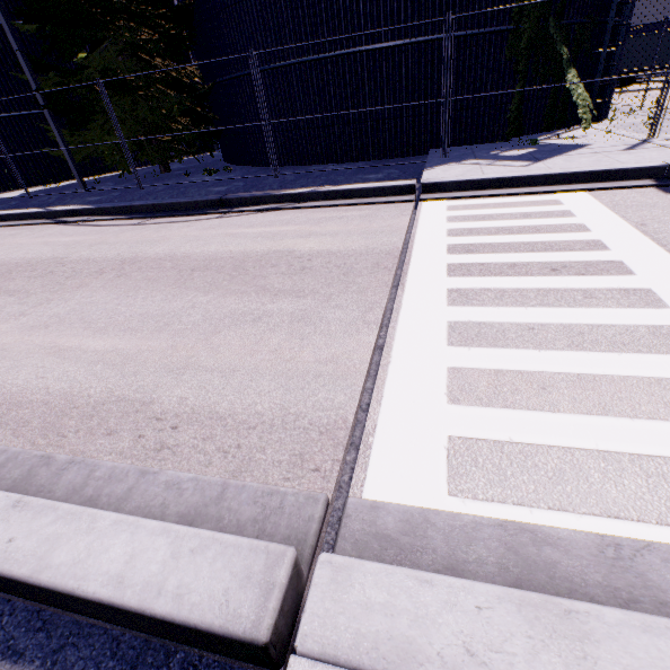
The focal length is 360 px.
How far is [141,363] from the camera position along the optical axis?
3.41 m

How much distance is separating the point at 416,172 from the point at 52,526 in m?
9.87

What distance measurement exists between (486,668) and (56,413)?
3.29 metres

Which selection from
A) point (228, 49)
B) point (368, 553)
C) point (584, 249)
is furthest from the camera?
point (228, 49)

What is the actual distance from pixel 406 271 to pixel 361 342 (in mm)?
1596

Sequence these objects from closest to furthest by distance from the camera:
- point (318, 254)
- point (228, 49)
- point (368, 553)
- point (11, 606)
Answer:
point (368, 553) < point (11, 606) < point (318, 254) < point (228, 49)

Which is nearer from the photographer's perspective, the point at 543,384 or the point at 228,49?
the point at 543,384

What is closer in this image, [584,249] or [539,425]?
[539,425]

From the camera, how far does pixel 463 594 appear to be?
1283mm

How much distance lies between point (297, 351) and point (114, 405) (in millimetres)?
1521

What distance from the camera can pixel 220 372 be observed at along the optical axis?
123 inches

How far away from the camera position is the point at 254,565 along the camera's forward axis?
147 centimetres

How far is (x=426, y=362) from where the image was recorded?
2.88 meters

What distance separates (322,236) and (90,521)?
509 centimetres

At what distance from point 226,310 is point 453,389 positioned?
2.69m

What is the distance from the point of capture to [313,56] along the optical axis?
11.0m

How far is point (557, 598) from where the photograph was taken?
1244 mm

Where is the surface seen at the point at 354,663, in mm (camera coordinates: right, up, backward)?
(66, -1072, -1174)

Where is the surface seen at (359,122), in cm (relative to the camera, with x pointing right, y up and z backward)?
(79, 678, -1150)

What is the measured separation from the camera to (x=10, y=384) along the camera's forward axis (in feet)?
11.2

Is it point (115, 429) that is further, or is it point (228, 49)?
point (228, 49)

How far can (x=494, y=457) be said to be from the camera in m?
2.07

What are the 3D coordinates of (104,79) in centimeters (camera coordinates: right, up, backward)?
(-748, 830, -1195)
